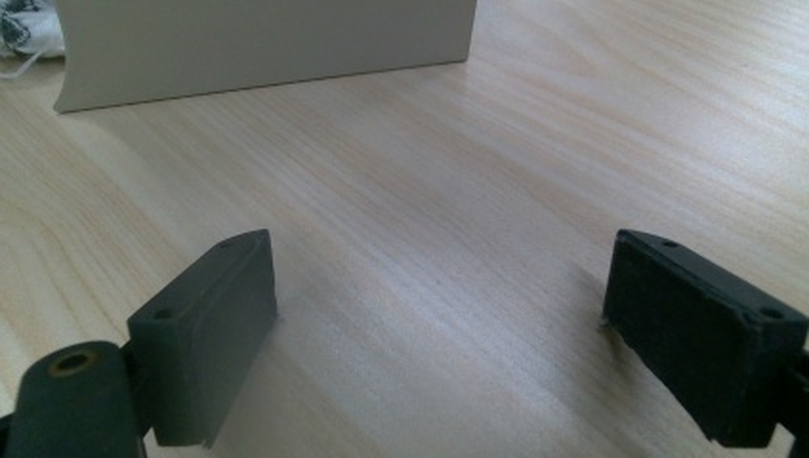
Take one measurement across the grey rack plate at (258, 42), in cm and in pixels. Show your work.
True span ≈ 12.9 cm
Edges: (67, 56), (466, 56)
Apparent span = 466 - 67 = 399 px
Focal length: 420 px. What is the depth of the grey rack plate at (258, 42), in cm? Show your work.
Depth = focal length × true span / apparent span = 420 × 12.9 / 399 = 13.6 cm
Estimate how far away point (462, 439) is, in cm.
9.3
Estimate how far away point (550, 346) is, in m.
0.10
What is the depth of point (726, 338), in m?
0.06
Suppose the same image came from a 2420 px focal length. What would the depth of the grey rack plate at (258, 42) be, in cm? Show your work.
Depth = focal length × true span / apparent span = 2420 × 12.9 / 399 = 78.2 cm
